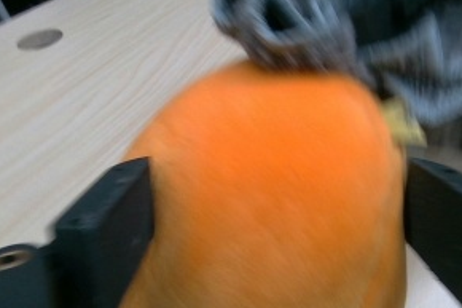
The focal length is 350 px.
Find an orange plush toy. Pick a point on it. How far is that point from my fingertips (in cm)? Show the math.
Where the fingertips would meet: at (276, 178), depth ≈ 11.4 cm
Orange plush toy: at (273, 270), depth ≈ 8.3 cm
Ahead = object depth − fingertip depth = 8.3 − 11.4 = -3.1 cm
Right of the fingertips ≈ -0.3 cm
Down from the fingertips ≈ 2.0 cm
Distance = √(ahead² + right² + down²) = √((-3.1)² + (-0.3)² + 2.0²) = 3.7 cm
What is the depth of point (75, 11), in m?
0.439
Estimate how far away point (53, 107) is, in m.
0.298
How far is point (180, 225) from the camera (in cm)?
9.0
